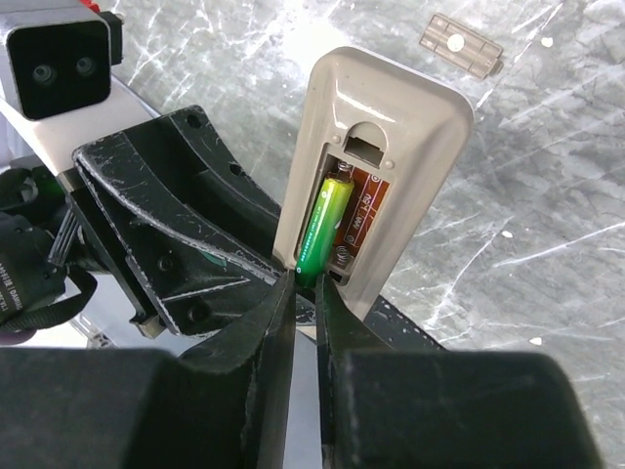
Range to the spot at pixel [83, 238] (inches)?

8.5 inches, roughly.

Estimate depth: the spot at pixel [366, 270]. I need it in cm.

I'd say 14.1 centimetres.

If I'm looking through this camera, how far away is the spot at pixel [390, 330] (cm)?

I'd say 41.0 centimetres.

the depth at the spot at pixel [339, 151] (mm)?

It's 118 millimetres away.

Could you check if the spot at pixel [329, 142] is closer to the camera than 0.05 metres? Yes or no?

No

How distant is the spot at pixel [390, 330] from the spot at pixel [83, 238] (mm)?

Roughly 303 millimetres in a straight line.

